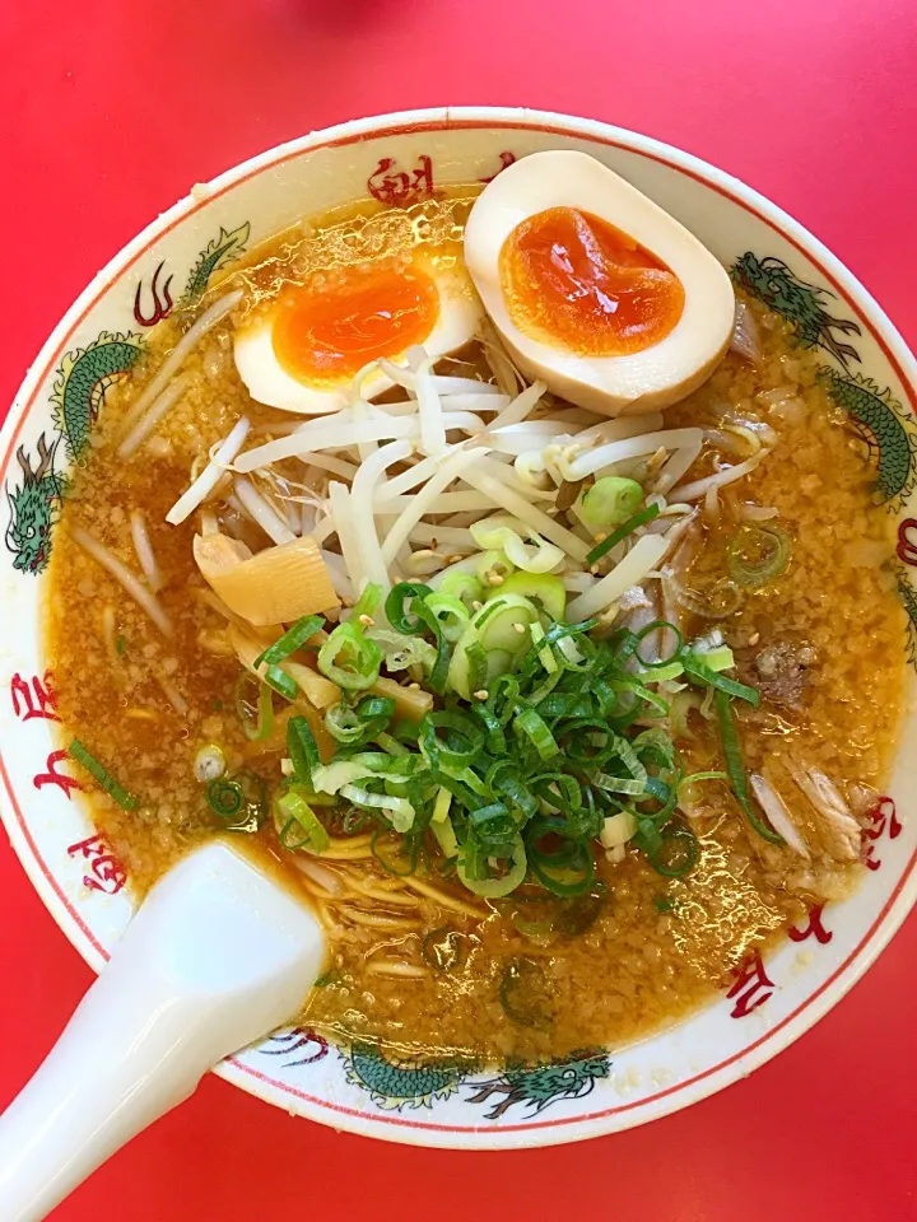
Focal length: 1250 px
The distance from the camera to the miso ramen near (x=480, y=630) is 235 millimeters.
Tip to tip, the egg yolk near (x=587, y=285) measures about 37 millimeters.
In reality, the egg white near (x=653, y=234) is 41 millimeters wide.
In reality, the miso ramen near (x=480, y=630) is 177 millimeters wide.
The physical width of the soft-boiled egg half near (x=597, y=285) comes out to 41 millimeters.
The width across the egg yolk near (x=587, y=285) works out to 26 millimeters.
